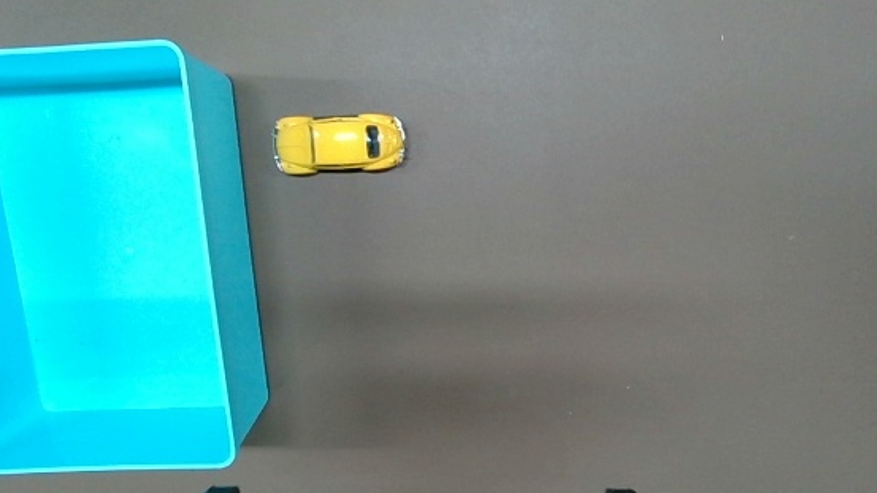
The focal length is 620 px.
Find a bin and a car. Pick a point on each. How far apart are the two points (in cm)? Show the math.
Bin: at (238, 279), depth: about 50.0 cm
Car: at (340, 143), depth: about 50.2 cm
Difference across the image: about 13.9 cm
Depth difference = 50.2 - 50.0 = 0.2 cm
Total distance = sqrt(difference across the image^2 + depth difference^2) = sqrt(13.9^2 + 0.2^2) = 13.9 cm
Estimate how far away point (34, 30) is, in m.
0.520
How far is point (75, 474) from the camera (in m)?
0.600
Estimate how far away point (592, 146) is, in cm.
52.1
